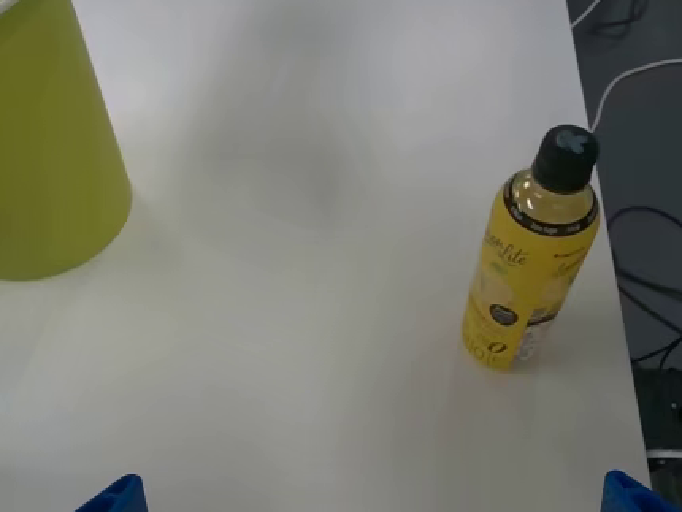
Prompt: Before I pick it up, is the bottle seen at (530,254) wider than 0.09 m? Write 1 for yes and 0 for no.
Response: 0

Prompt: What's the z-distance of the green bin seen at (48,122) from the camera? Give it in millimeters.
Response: 424 mm

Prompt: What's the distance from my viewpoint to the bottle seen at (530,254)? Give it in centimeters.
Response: 34.7 cm

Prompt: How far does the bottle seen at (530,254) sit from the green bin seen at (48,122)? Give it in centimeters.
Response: 33.5 cm

